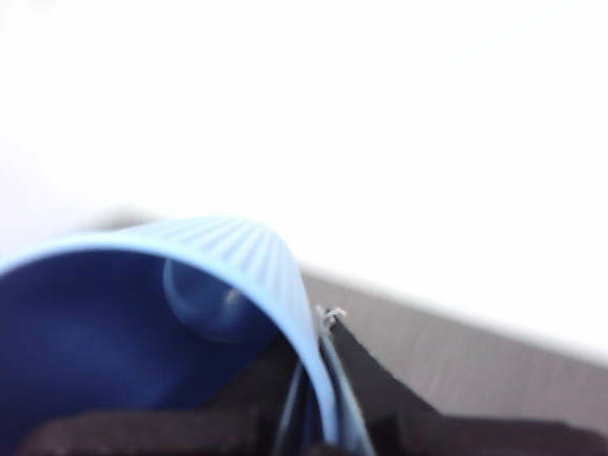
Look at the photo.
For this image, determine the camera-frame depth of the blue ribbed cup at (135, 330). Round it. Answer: The depth is 7 in.
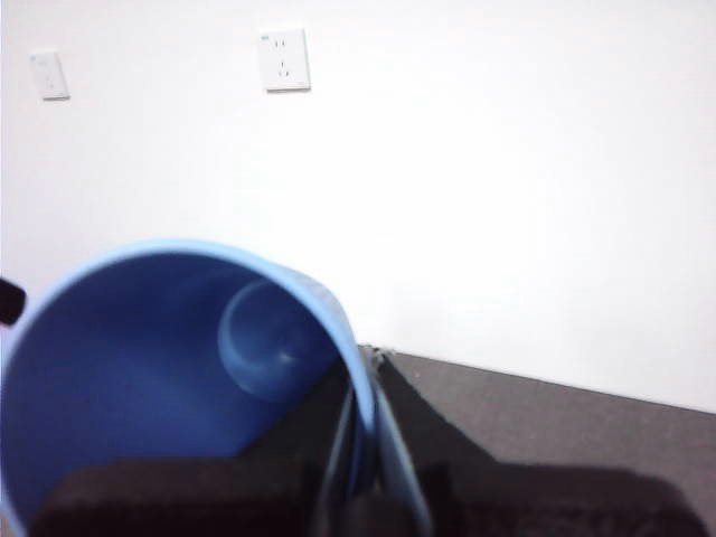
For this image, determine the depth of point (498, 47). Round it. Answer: The depth is 26 in.
